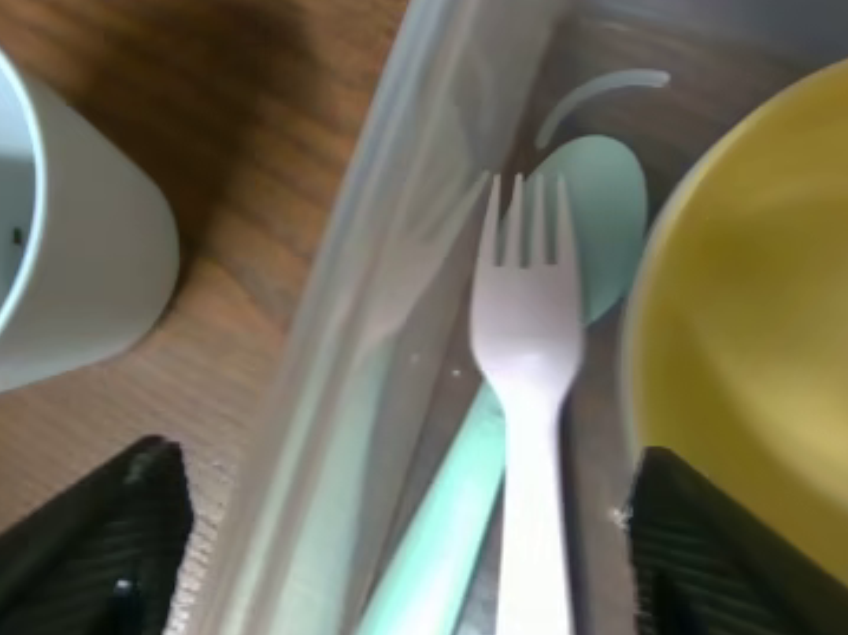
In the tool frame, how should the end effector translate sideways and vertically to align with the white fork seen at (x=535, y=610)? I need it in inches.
The in-plane displacement from the gripper axis to the white fork seen at (x=535, y=610) amounts to 1.2 inches right and 3.1 inches down.
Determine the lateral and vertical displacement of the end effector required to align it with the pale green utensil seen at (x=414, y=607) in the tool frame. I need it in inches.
In the end effector's frame, pointing the fingers straight at the pale green utensil seen at (x=414, y=607) calls for a shift of 0.1 inches right and 3.2 inches down.
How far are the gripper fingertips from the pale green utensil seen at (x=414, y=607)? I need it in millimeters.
The pale green utensil seen at (x=414, y=607) is 97 millimeters away.
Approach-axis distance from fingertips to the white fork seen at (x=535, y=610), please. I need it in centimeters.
Around 4.9 centimeters to go.
